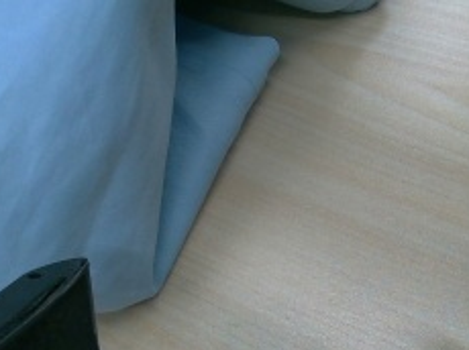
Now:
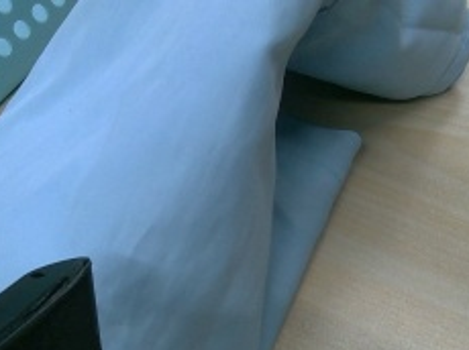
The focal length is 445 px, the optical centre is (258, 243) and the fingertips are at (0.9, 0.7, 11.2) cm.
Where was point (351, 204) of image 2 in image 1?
[266, 117]
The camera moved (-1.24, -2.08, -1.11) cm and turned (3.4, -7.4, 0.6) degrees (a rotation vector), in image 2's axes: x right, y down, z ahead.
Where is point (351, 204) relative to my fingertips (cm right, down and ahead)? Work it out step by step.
In image 1: (266, 117)
Lens distortion: small
Without the rotation = (266, 117) rotated by (-3.4, 7.4, -0.6) degrees = (322, 144)
Shift in y = 144 - 204 = -60 px
Pixels from centre = 144 - 243 = -99 px
Depth = (focal length × move down - pixels from centre × move ahead) / shift = (445 × (-2.08) - (-99) × (-1.11)) / (-60) = (-925.6 - 109.89) / (-60) = -1035.49 / (-60) = 17.3 cm
Right of the camera = (x - centre x) × depth / focal length = (351 - 258) × 17.3 / 445 = 3.6 cm
Down from the camera = (y - centre y) × depth / focal length = (204 - 243) × 17.3 / 445 = -1.5 cm
From the fingertips = (right, down, depth) - fingertips = (3.6, -1.5, 17.3) - (0.9, 0.7, 11.2) = (2.7, -2.2, 6.1) cm
Would closing now pinch that exact spot? no
